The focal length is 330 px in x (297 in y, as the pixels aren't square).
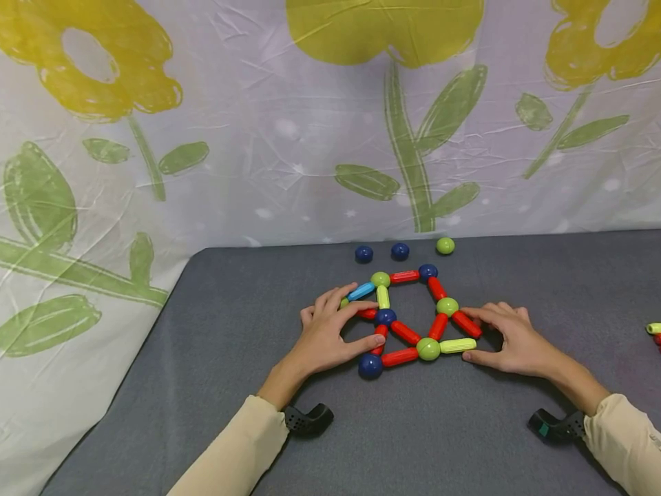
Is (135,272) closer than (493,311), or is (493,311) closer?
(493,311)

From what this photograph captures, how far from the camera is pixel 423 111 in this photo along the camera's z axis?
1.471 feet

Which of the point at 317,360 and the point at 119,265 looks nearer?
the point at 317,360

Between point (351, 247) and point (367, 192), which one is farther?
point (351, 247)

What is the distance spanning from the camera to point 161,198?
0.622 m

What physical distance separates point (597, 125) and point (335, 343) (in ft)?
1.713

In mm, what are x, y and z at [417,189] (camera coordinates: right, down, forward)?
(156, -116, 579)

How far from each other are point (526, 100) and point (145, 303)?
26.80 inches

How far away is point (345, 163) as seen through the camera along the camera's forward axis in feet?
1.716

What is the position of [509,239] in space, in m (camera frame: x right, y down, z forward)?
(0.360, -0.019, 0.628)

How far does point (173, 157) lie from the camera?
565 millimetres

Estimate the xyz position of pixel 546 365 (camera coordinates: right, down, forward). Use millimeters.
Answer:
(268, 162, 378)

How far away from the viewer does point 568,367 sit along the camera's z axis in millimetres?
367

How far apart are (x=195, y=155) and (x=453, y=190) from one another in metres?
0.425

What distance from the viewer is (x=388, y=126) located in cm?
46.5

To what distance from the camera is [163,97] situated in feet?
1.581

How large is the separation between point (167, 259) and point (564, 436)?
693 millimetres

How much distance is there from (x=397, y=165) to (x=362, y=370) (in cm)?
34.7

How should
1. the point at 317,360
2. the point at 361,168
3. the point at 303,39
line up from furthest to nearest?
the point at 361,168 → the point at 317,360 → the point at 303,39

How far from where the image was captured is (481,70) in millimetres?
411

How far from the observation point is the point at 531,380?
41.7cm

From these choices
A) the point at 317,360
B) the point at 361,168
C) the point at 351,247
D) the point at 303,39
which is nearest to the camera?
the point at 303,39

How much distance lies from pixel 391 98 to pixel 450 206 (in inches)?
10.18
